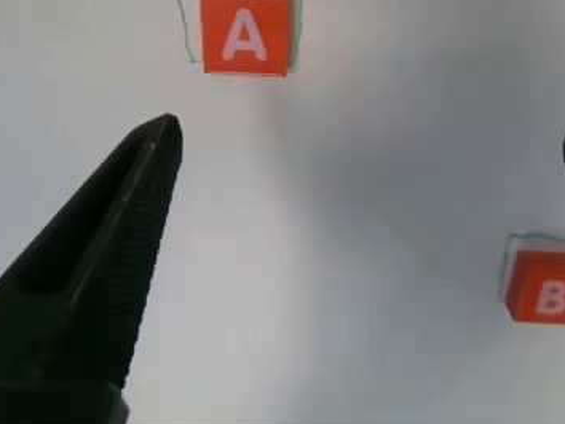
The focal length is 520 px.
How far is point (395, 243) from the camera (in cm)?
23.1
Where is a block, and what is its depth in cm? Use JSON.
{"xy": [244, 11], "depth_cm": 17.7}
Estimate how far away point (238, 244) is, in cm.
23.2
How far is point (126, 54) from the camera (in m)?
0.199
